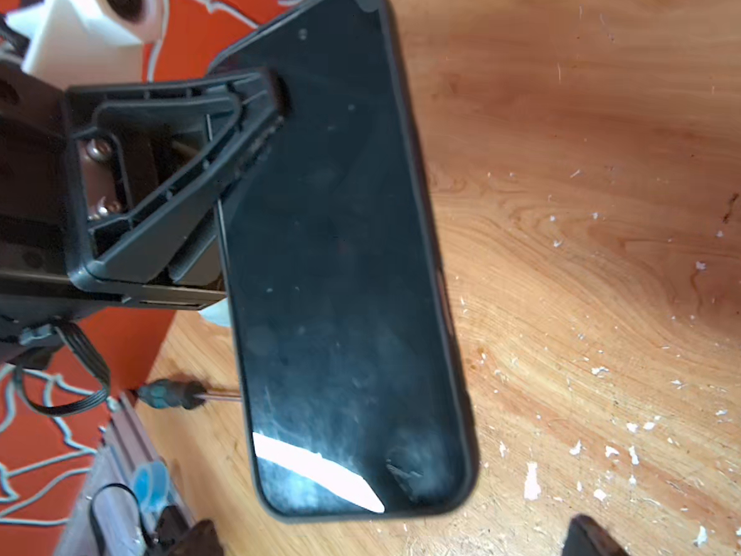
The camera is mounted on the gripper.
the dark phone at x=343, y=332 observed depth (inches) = 4.7
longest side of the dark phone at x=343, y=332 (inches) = 5.6
